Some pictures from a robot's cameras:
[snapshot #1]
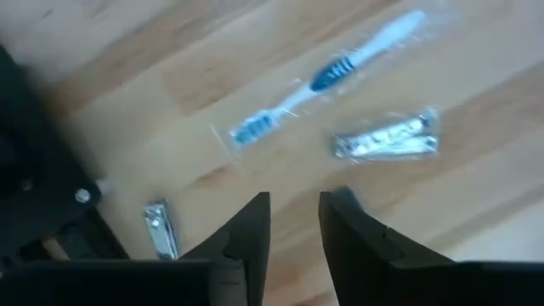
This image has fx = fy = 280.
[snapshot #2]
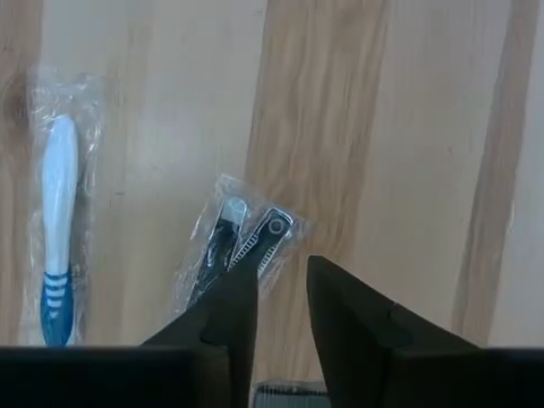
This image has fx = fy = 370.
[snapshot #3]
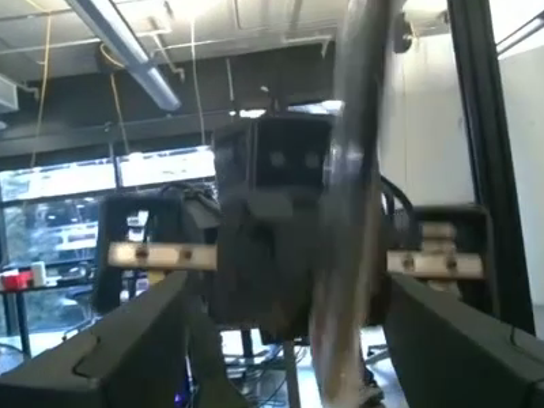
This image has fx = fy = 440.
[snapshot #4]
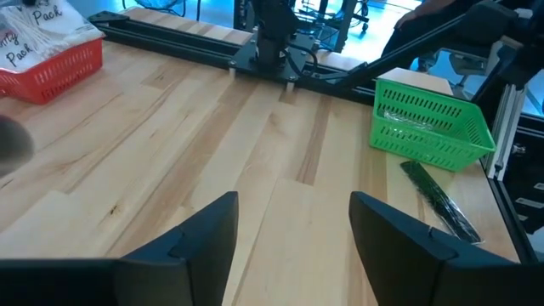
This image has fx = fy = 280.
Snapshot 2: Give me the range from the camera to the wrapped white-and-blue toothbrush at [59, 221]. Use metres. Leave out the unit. 0.138
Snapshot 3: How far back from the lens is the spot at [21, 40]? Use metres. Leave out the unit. 3.744
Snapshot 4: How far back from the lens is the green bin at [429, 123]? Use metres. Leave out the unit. 0.441
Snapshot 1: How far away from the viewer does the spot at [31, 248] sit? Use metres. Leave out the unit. 0.203
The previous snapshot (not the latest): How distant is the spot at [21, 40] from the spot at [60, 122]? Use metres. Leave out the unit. 0.870
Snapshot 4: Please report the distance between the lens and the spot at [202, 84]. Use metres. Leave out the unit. 0.468
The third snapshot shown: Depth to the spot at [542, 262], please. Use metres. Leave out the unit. 3.873
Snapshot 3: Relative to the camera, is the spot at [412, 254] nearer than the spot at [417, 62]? Yes
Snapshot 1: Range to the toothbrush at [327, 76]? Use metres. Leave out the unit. 0.198
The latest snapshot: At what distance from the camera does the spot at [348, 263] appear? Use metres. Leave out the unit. 0.269
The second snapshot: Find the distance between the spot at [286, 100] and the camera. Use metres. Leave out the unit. 0.143
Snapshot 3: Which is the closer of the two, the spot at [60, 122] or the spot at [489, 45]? spot at [489, 45]
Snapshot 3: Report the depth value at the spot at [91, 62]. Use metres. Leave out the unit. 4.252
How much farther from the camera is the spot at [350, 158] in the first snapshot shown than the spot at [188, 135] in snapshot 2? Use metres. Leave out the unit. 0.072
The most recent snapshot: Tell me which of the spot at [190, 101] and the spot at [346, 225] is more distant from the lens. spot at [190, 101]
